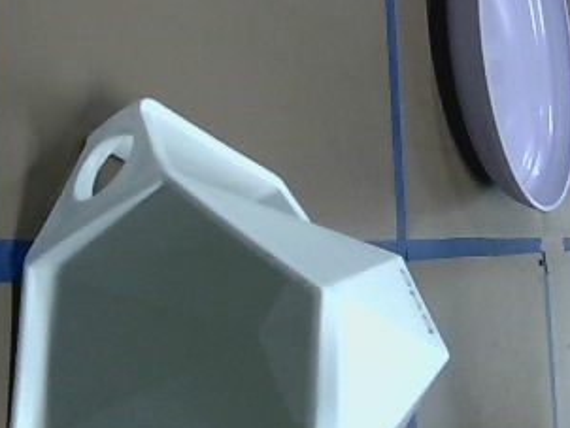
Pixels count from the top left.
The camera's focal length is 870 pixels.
> From the camera, how far is the spot at pixel 12,364? In cm, please. Reply in plain English.
20.3 cm from the camera.
> please estimate depth for the plate
In cm, please. Reply in plain English.
Depth: 56.9 cm.
> Find the distance between the spot at pixel 236,170 and the camera. In cm, please. Reply in plain English.
Estimated at 25.1 cm.
